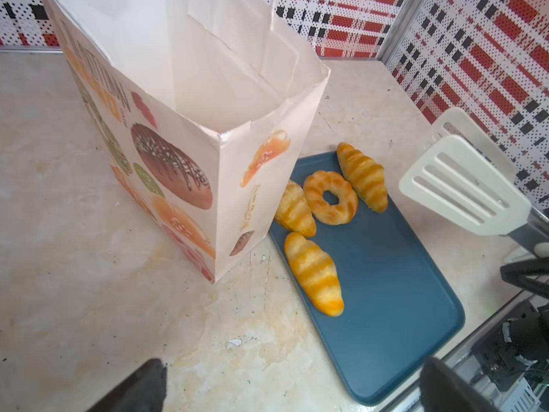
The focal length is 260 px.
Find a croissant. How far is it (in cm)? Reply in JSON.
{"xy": [363, 171], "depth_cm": 49.1}
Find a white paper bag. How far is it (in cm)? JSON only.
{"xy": [202, 82], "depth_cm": 31.0}
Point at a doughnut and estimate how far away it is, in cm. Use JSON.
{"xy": [334, 215], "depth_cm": 44.4}
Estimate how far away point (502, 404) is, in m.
0.41
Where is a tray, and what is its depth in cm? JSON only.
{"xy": [401, 315], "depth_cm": 42.5}
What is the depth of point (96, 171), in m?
0.39
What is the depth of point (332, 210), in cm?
44.5
